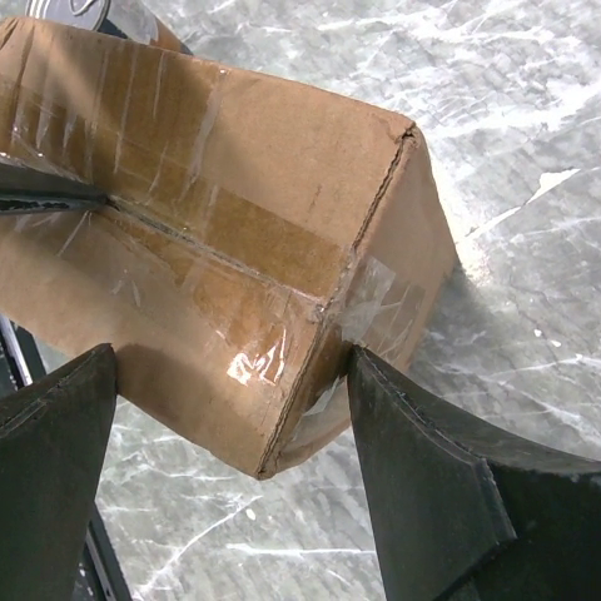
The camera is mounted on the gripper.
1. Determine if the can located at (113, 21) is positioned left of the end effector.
Yes
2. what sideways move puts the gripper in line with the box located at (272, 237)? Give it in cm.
Right: 1.1 cm
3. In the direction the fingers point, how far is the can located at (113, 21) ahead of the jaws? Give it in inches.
10.4 in
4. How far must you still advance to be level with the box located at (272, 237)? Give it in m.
0.013 m
